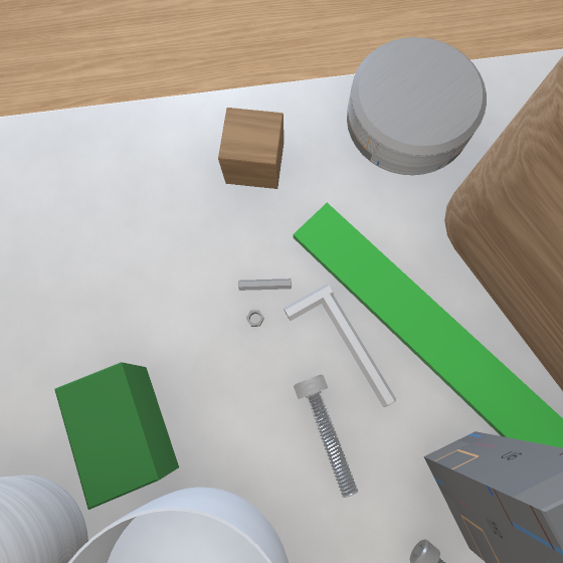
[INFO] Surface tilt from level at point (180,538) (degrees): 0 deg
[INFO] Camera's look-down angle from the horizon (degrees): 76 deg
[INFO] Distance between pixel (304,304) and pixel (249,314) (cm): 3.4 cm
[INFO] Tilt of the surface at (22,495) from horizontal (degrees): 87 deg
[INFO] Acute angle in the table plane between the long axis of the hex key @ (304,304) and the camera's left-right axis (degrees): 61 deg
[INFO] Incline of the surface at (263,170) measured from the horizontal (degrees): 90 deg
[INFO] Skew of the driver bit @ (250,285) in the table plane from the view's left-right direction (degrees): 2 deg
